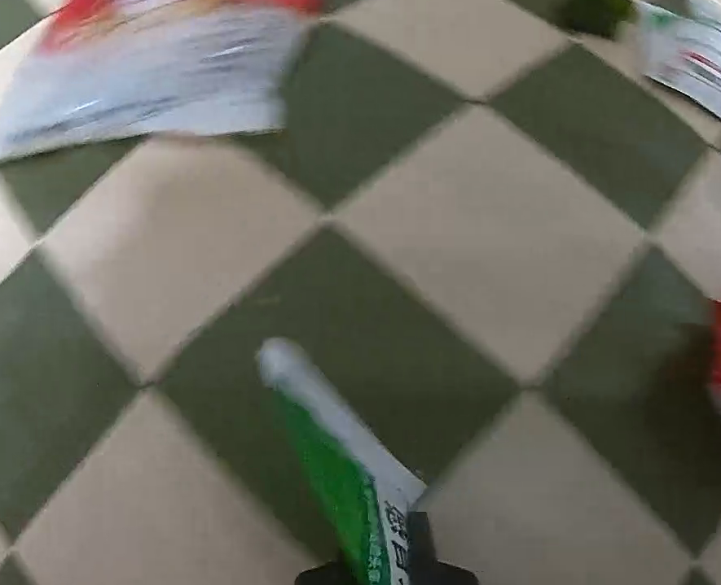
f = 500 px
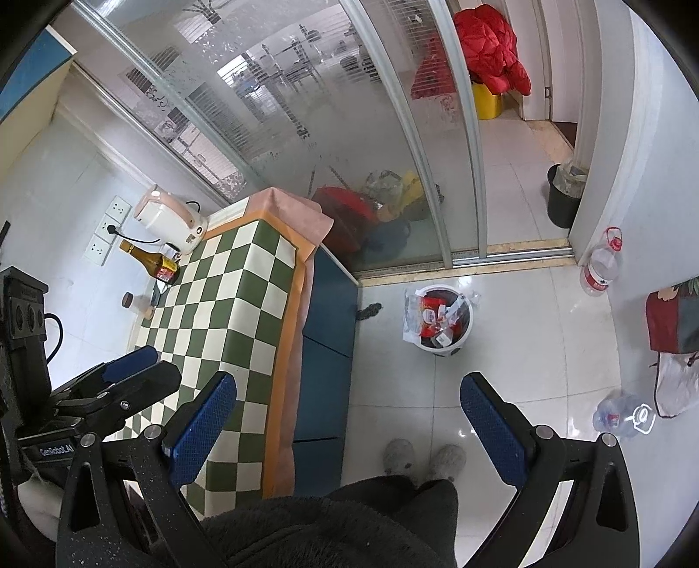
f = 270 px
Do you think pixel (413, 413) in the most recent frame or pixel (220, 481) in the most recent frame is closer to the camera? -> pixel (220, 481) in the most recent frame
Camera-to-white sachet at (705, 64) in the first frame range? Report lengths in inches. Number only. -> 8.0
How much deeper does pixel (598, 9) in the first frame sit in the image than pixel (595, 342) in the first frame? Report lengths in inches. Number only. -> 2.7
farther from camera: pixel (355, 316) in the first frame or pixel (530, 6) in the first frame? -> pixel (530, 6) in the first frame
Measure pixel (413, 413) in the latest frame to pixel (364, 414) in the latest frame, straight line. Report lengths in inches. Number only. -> 8.8
